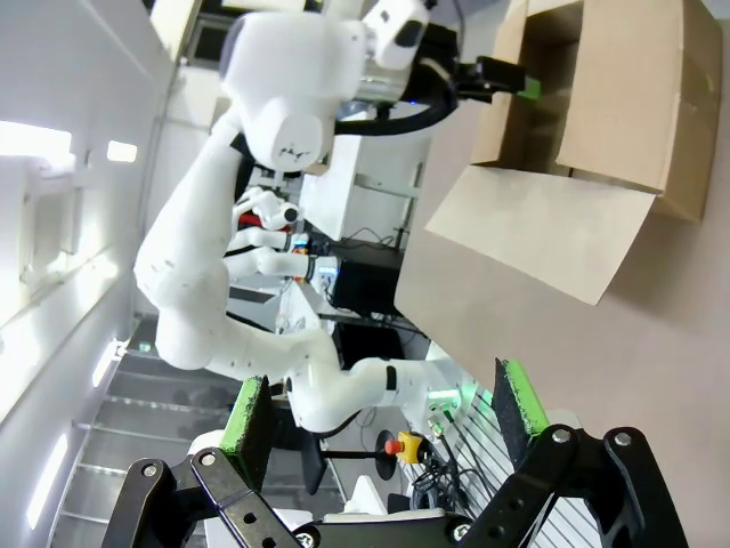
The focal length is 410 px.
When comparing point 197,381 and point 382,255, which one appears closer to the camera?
point 382,255

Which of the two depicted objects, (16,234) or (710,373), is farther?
(16,234)

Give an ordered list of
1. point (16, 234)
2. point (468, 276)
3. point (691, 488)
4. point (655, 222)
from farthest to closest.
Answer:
point (16, 234)
point (468, 276)
point (655, 222)
point (691, 488)

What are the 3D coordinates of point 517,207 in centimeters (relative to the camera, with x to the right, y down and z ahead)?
(18.7, -9.3, 48.3)

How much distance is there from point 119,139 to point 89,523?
11.547 ft

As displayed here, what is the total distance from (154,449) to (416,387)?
3.565 m

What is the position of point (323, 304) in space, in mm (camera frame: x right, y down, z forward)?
(-216, 110, 2112)

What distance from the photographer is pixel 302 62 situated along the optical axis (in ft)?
1.109

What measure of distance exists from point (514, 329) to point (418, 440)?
51.5cm

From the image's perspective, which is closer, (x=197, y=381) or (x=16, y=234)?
(x=16, y=234)

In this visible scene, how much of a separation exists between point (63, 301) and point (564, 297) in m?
3.598

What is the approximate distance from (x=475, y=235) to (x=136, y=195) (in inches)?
187.40

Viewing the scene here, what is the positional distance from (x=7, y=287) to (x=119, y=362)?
2.555 metres

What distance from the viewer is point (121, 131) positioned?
135.71 inches

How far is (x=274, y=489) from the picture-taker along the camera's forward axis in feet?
11.420

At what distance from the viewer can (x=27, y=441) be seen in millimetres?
2178

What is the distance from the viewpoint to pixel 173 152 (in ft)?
15.298

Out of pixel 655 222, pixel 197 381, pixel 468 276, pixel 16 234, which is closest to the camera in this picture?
pixel 655 222

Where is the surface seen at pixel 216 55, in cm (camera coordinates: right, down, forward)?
(-184.3, -280.0, 435.9)

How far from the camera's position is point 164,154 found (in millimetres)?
4631

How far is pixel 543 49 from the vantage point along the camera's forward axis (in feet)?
1.869

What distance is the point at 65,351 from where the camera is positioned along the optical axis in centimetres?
289.9

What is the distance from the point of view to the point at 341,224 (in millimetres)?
1763
